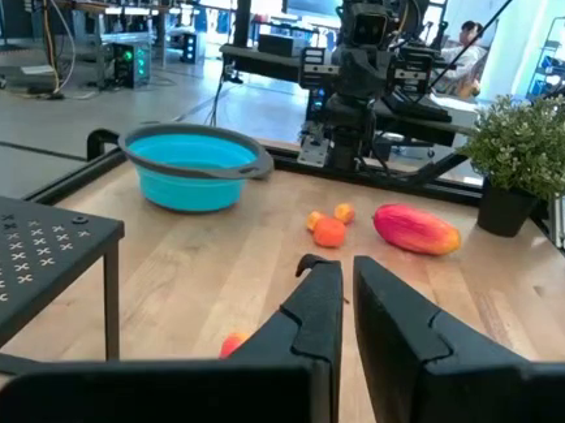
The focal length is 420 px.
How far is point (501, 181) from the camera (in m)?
0.611
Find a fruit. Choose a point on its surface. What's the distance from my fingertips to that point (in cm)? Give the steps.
Where the fingertips would meet: pixel (344, 270), depth ≈ 11.0 cm
Fruit: pixel (408, 225), depth ≈ 56.2 cm
Forward = object depth - fingertip depth = 56.2 - 11.0 = 45.2 cm
Right of the fingertips ≈ 12.7 cm
Down from the fingertips ≈ 1.9 cm
Straight-line distance = √(forward² + right² + down²) = √(45.2² + 12.7² + 1.9²) = 47.0 cm
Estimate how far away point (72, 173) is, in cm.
59.9
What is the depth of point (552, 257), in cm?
62.7
